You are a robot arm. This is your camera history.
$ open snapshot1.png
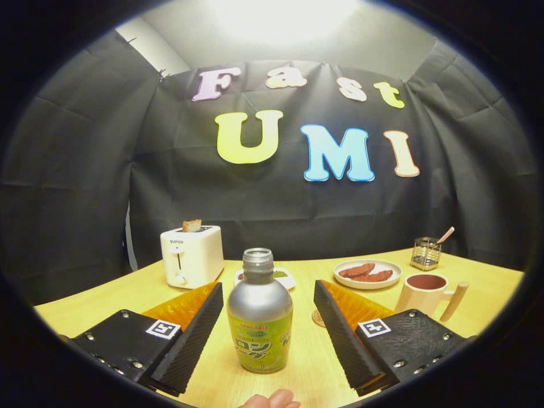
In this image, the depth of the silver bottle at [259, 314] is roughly 12.7 cm.
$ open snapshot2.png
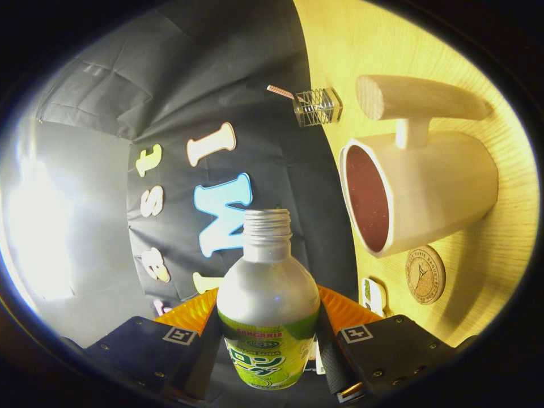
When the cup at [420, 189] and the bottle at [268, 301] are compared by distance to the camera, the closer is the cup.
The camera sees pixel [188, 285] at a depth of 76.0 cm.
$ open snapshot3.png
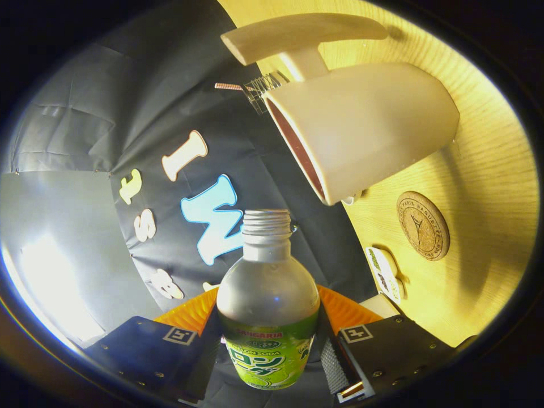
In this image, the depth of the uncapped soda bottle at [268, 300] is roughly 8.4 cm.
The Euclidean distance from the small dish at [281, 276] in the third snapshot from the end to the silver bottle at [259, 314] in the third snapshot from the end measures 38.1 cm.
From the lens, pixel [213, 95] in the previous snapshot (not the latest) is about 83.2 cm away.
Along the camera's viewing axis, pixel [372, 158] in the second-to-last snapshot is 6.5 cm out.
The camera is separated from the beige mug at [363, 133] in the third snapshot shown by 4.9 cm.
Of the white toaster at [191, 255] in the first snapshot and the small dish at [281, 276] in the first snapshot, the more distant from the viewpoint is the small dish.
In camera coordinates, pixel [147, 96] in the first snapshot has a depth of 74.4 cm.
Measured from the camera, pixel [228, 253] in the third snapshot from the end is 72.7 cm away.
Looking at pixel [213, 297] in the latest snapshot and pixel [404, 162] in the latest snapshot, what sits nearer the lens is pixel [404, 162] in the latest snapshot.
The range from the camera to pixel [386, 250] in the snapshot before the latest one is 6.5 cm.
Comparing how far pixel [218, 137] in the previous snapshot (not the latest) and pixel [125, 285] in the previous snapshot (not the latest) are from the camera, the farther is pixel [125, 285] in the previous snapshot (not the latest).
